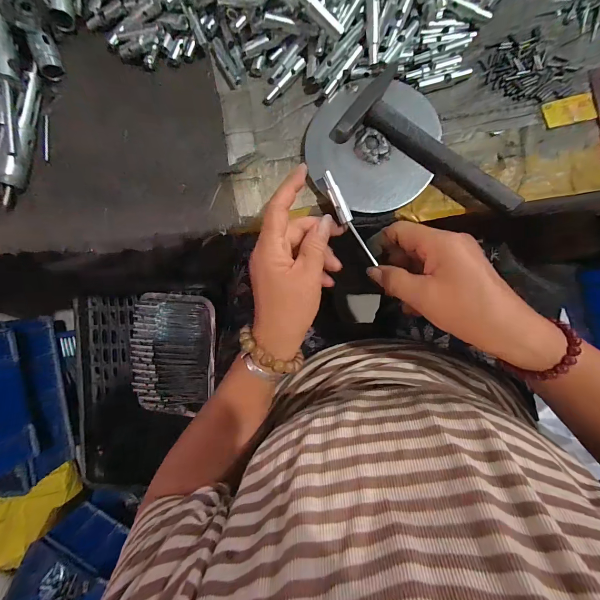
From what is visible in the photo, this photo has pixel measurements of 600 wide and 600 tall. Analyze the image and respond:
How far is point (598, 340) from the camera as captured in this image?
672 millimetres

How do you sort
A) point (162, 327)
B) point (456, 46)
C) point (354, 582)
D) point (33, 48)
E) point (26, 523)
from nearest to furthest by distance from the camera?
point (354, 582) < point (456, 46) < point (33, 48) < point (162, 327) < point (26, 523)

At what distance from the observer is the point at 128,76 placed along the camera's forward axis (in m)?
0.330

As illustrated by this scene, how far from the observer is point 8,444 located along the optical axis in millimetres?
624

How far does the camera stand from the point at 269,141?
1.028ft

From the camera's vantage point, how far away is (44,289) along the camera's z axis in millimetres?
1118

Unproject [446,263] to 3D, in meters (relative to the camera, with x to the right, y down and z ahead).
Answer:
(0.112, -0.028, 0.236)

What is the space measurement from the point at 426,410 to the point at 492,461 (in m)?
0.057

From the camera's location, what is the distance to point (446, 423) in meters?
0.243

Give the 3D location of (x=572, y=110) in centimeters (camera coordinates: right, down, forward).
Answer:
(25.5, -17.7, 28.8)

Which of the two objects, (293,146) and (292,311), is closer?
(292,311)

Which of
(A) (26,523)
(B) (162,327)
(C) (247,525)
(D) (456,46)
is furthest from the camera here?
(A) (26,523)

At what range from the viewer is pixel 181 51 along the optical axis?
1.044ft

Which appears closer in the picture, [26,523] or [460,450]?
[460,450]

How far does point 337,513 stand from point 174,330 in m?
0.532

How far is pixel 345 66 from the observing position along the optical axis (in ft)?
0.947

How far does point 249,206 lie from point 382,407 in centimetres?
23.1

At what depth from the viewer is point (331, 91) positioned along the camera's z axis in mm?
294

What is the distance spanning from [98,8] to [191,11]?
0.350 feet

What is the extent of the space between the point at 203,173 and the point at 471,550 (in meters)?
0.368

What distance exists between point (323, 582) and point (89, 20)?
53.6 cm

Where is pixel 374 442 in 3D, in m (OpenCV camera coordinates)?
(0.059, 0.114, 0.245)

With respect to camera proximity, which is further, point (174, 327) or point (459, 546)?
point (174, 327)
